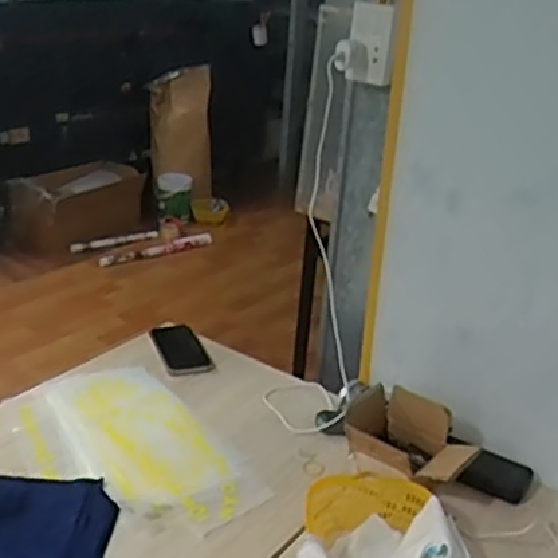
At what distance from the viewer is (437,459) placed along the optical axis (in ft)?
3.47

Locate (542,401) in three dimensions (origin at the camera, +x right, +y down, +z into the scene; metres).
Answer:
(0.419, 0.195, 1.250)

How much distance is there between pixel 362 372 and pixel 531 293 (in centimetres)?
28.3

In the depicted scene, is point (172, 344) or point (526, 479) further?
point (172, 344)

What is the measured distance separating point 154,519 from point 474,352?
1.908 ft

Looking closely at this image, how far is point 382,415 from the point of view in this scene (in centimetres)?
112.8

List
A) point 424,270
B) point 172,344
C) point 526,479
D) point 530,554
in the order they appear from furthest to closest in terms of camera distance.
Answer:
point 172,344
point 424,270
point 526,479
point 530,554

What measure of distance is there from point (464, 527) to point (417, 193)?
1.554 ft

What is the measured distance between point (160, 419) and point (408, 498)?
1.320ft

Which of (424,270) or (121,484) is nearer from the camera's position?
(121,484)

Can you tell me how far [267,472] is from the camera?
43.85 inches

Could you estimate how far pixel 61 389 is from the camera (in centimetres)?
123.6

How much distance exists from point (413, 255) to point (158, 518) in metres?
0.56

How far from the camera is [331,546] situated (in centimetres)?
96.1

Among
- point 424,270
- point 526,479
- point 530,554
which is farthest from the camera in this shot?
point 424,270

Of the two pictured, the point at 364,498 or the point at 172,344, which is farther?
the point at 172,344

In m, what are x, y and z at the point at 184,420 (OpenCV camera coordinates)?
(-0.145, 0.217, 1.195)

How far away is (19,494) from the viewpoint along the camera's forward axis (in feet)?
3.28

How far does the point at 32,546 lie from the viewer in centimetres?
91.5

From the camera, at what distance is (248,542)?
968 millimetres

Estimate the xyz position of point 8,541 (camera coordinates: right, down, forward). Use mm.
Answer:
(-321, 312, 921)

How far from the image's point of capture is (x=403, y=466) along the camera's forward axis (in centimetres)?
101.8

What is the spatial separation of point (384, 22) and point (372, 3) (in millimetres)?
40
